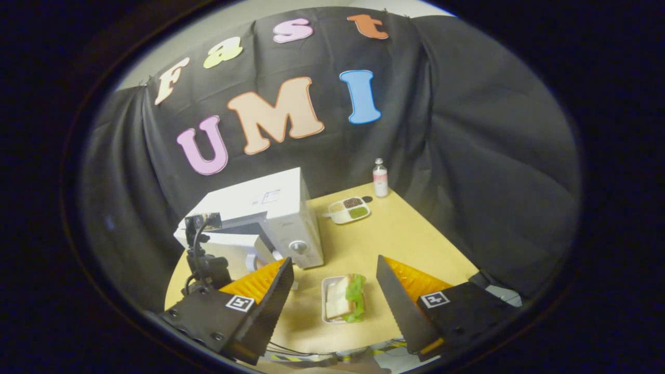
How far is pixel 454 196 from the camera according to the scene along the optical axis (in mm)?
735

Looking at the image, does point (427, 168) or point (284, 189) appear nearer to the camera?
point (284, 189)

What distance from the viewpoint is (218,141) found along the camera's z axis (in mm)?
582

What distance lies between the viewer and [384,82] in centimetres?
57.9

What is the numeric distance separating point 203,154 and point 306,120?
20.59 inches

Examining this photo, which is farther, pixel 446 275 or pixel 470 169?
pixel 470 169

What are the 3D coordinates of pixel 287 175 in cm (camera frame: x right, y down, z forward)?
(-14.8, -5.9, 52.3)

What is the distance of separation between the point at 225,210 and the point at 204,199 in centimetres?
22.6

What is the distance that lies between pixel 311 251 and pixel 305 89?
2.170 ft

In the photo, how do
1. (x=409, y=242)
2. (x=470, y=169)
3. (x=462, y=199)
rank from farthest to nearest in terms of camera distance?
(x=462, y=199), (x=470, y=169), (x=409, y=242)

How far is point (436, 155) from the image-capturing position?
77.4 centimetres

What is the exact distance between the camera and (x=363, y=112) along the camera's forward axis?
652 mm

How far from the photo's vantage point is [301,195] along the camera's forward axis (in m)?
0.41

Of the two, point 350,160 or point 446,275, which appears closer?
point 446,275

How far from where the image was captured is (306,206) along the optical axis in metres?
0.44

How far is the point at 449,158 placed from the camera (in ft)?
2.28

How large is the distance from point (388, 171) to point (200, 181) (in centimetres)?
98.3

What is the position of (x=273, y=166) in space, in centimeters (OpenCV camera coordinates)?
(-26.7, -12.6, 70.3)

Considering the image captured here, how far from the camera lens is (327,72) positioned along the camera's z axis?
52.2 centimetres

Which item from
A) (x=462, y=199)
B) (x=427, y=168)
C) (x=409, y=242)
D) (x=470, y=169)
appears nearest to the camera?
(x=409, y=242)

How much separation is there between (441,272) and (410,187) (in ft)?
2.27

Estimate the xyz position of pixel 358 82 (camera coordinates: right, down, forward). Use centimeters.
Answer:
(10.8, -53.1, 56.7)

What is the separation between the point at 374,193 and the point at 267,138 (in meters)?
0.54
